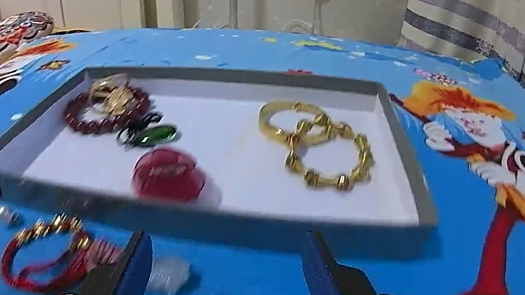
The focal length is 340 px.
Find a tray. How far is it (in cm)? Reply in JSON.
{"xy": [47, 167], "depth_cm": 23.8}
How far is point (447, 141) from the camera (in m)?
0.26
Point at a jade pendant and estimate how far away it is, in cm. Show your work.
Location: (157, 135)
Endpoints: (129, 143), (177, 129)
Size in the image = sqrt((177 - 129)^2 + (143 - 129)^2) = 50 px
True size: about 3.8 cm
Distance from the camera = focal length * true size / size in the image = 340 * 3.8 / 50 = 25.8 cm
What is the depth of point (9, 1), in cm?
102.7
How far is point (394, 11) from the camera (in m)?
0.83
